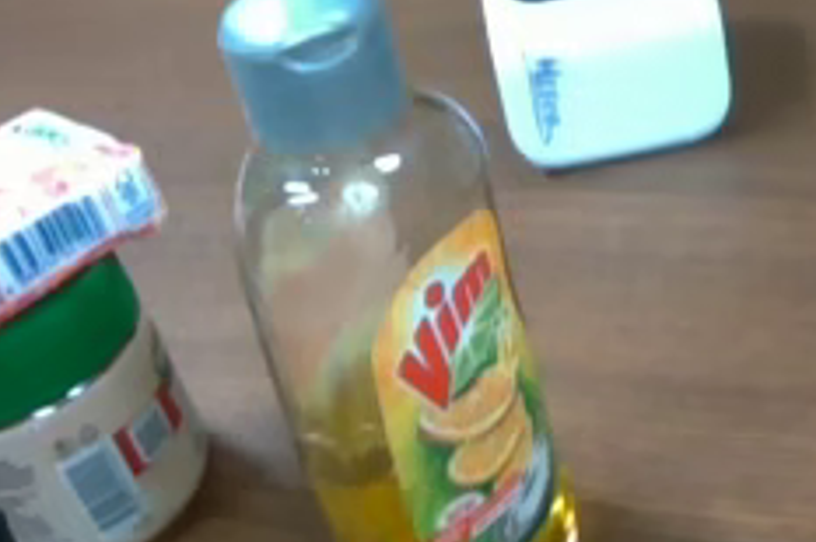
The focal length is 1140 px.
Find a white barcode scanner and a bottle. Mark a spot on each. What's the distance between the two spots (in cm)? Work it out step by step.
White barcode scanner: pixel (607, 47), depth ~ 43.0 cm
Bottle: pixel (376, 271), depth ~ 21.8 cm
Gap in the image plane ~ 8.3 cm
Depth gap = 43.0 - 21.8 = 21.2 cm
Straight-line distance = sqrt(gap in the image plane**2 + depth gap**2) = sqrt(8.3**2 + 21.2**2) = 22.8 cm
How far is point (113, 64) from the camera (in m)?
0.627
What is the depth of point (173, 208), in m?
0.483
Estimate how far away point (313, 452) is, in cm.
23.9
